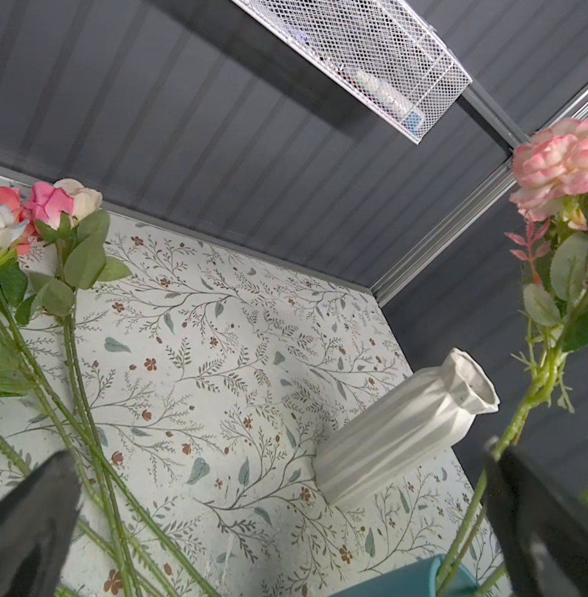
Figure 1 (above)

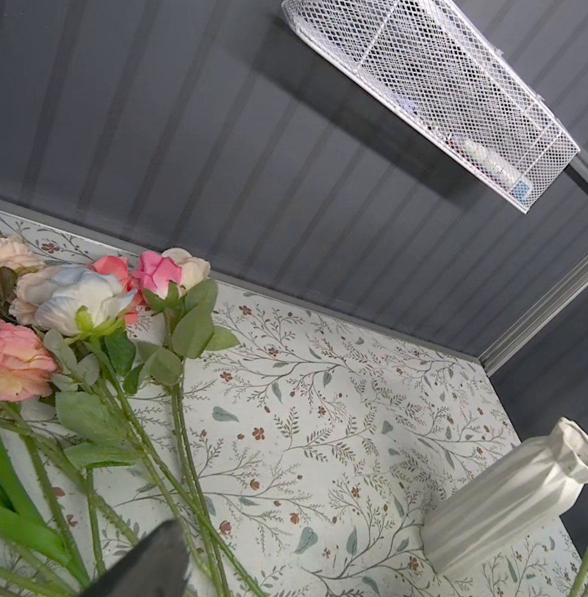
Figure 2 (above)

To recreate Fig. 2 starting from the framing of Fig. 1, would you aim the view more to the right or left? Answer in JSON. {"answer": "left"}
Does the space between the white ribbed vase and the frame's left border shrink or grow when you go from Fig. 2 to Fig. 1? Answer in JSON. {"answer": "shrink"}
